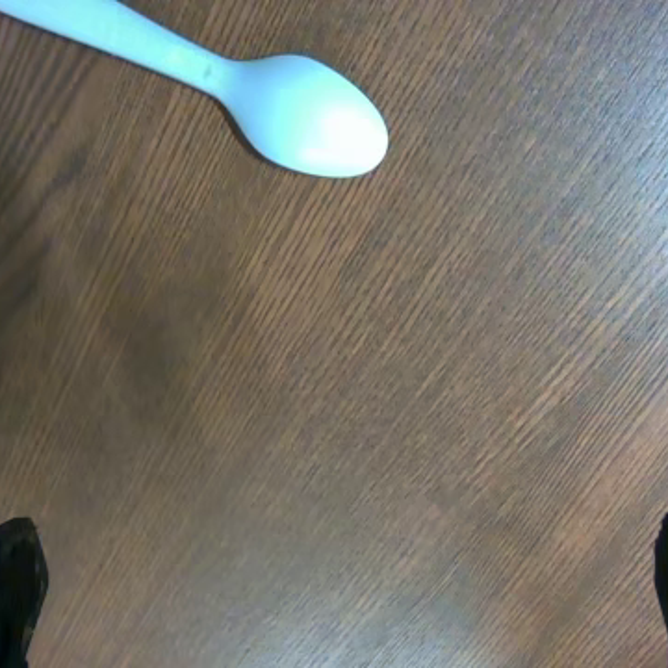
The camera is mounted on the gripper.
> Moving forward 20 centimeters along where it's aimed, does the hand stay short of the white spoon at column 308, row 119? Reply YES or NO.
NO.
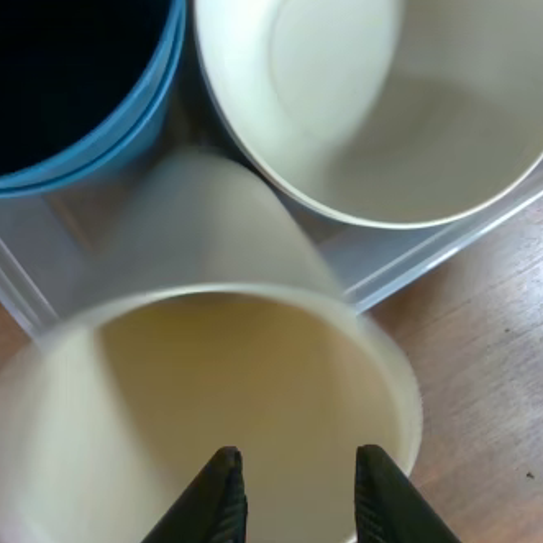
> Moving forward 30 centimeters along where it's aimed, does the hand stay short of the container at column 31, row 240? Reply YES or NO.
NO.
